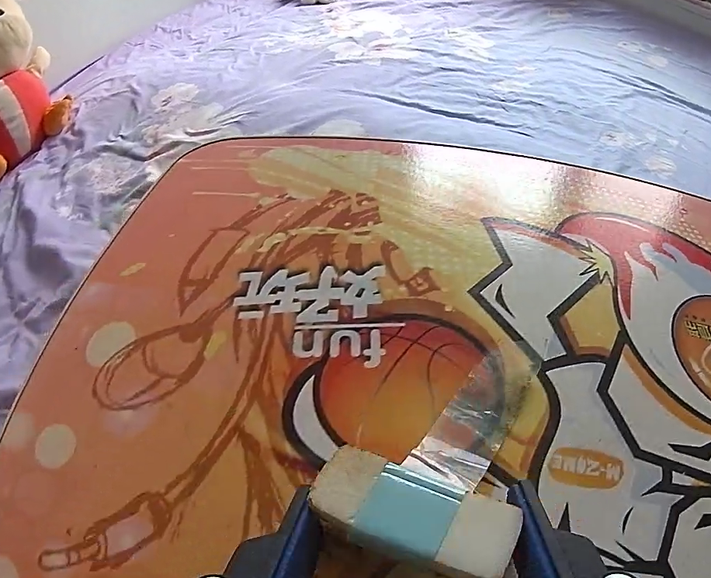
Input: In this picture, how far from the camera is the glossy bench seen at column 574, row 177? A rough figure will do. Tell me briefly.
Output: I'd estimate 22 cm.
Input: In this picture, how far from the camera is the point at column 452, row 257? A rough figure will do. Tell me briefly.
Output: I'd estimate 18 cm.
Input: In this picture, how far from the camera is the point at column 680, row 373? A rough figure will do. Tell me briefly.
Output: I'd estimate 14 cm.
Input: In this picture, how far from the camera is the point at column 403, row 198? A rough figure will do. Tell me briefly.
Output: I'd estimate 21 cm.
